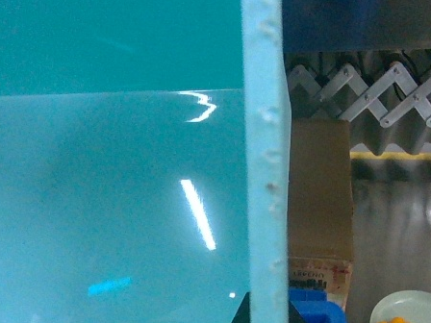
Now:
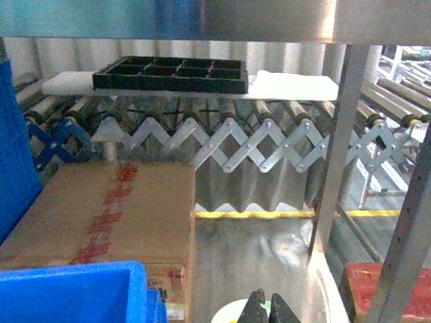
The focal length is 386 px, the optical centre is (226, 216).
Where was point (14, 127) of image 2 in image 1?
hidden
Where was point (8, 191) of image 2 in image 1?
hidden
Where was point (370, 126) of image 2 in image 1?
out of view
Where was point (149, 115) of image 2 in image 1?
[298, 63]
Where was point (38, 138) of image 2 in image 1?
hidden
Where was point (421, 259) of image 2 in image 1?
out of view
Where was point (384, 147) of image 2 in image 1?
out of view
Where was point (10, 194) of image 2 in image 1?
hidden
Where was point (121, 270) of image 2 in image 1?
[320, 317]
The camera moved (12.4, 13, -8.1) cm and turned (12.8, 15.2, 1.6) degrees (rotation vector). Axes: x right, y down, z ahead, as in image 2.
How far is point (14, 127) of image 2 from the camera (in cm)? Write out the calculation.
Match in image 1: hidden, so can't triangulate
Estimated depth ≈ 87.4 cm
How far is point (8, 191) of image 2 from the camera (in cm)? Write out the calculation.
Match in image 1: hidden, so can't triangulate
Estimated depth ≈ 84.7 cm
